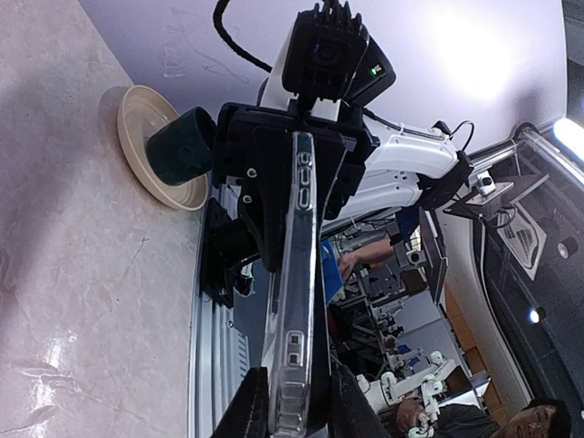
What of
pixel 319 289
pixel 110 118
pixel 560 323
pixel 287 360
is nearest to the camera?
pixel 287 360

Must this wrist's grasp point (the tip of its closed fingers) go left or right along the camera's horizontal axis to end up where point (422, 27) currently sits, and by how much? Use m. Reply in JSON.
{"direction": "right", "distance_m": 0.247}

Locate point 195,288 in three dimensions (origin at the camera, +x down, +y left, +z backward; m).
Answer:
(0.089, 0.125, -0.396)

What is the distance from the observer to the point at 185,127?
38.1 centimetres

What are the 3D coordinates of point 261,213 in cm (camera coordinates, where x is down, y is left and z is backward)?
(-0.4, 1.9, -19.5)

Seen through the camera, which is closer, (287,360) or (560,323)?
(287,360)

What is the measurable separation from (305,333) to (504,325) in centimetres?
520.7

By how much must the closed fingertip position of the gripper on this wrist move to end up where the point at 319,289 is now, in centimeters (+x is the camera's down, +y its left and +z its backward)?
(-2.7, -0.8, -1.1)

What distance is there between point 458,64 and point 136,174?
2.072 ft

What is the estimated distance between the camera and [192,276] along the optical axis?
0.405 m

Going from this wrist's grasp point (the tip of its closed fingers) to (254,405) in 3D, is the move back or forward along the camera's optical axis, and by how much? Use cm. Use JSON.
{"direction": "back", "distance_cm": 2.4}

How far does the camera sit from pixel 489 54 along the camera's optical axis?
1.784 feet

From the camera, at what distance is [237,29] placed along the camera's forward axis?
1.575ft

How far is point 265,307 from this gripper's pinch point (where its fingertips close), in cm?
51.3

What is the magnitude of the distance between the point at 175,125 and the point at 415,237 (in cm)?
71.9

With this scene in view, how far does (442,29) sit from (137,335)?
692 mm

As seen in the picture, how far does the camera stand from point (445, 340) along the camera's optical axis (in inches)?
126.75

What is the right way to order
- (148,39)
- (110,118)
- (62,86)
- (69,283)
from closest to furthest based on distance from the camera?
1. (69,283)
2. (62,86)
3. (110,118)
4. (148,39)

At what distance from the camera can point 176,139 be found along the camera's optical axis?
1.266ft

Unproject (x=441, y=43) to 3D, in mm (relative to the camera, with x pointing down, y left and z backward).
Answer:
(-350, -294, -528)

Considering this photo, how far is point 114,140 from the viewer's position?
0.344 m

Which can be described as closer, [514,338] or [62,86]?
[62,86]

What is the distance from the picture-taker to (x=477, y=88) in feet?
1.964

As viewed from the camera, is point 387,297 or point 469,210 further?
point 387,297

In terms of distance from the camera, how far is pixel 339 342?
131.55 inches

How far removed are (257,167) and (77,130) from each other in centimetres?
24.3

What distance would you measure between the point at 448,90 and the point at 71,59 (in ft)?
2.230
